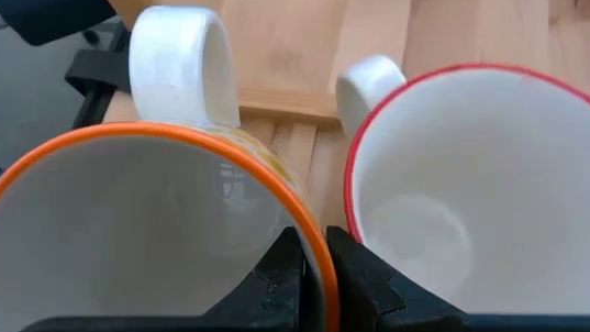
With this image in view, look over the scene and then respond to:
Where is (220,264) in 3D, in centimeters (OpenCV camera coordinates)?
(-3.0, 3.9, 14.0)

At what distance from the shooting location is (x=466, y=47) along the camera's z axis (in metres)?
0.248

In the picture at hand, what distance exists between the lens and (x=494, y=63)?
0.243 m

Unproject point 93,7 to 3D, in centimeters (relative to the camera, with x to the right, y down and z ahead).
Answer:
(-40.6, -32.0, 71.0)

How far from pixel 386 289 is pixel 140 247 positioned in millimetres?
95

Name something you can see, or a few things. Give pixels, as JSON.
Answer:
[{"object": "red-rimmed white mug", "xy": [482, 200]}]

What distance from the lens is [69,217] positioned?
0.104 meters

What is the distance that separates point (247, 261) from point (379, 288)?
0.081 meters

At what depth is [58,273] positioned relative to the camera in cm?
10.4

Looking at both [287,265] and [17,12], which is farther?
[17,12]

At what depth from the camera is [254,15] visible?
0.272m

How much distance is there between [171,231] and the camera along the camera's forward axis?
13.4 centimetres

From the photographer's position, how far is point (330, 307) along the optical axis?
0.268 ft

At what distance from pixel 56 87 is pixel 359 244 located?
1.424 meters

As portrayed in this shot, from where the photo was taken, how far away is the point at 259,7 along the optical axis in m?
0.275

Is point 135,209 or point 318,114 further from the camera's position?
point 318,114

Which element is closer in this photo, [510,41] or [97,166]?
[97,166]

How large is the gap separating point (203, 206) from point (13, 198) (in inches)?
2.41
